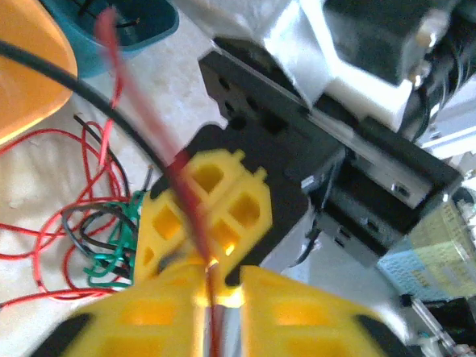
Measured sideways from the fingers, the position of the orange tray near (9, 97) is 156 mm to the left.
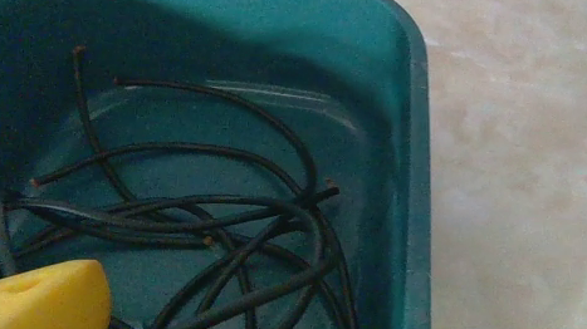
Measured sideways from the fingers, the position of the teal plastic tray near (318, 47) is 13 mm to the left.
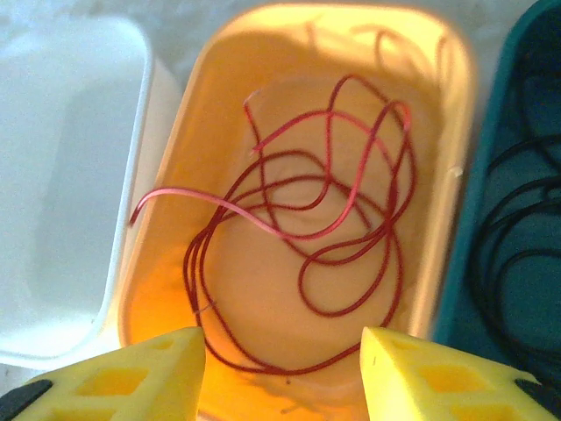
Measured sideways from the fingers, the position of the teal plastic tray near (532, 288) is 146 mm to the right.
